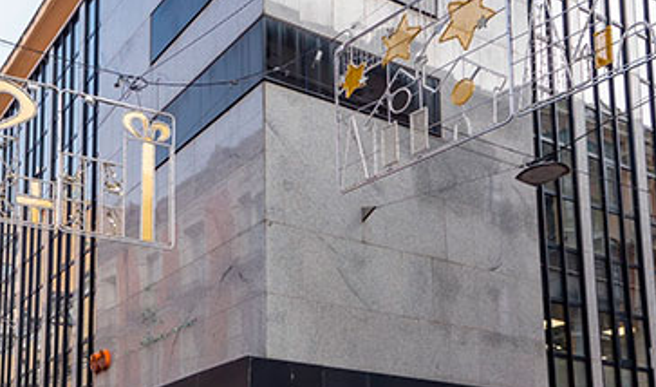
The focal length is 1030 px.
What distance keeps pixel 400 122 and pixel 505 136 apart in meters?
2.61

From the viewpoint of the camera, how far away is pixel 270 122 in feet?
57.1

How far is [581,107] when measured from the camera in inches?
894

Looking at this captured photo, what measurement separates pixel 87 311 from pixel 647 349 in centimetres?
1287

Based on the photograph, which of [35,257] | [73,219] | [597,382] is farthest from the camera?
[35,257]

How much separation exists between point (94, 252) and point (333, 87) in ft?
27.6

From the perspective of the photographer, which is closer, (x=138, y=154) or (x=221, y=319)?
(x=221, y=319)

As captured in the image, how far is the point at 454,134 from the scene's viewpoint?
1941 cm

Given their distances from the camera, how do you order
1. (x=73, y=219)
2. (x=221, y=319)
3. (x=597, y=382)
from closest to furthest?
(x=73, y=219)
(x=221, y=319)
(x=597, y=382)

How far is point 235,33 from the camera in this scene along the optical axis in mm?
18578

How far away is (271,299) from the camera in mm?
16383

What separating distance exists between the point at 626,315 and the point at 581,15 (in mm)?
6850

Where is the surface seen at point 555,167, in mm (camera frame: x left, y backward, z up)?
(-3361, -15549, 390)

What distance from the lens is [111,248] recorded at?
22542 mm

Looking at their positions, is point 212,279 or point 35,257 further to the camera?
point 35,257

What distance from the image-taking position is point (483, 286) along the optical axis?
19.5 meters

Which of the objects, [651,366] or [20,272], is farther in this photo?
[20,272]

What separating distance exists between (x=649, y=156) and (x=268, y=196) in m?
10.9

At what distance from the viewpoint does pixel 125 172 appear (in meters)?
21.3

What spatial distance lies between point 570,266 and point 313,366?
7.91m

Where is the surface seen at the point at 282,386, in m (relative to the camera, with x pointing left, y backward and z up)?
(0.66, -15.01, -2.80)

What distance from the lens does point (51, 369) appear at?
27.2 meters

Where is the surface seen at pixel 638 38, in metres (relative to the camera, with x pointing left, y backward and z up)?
(-7.56, -25.73, 3.78)
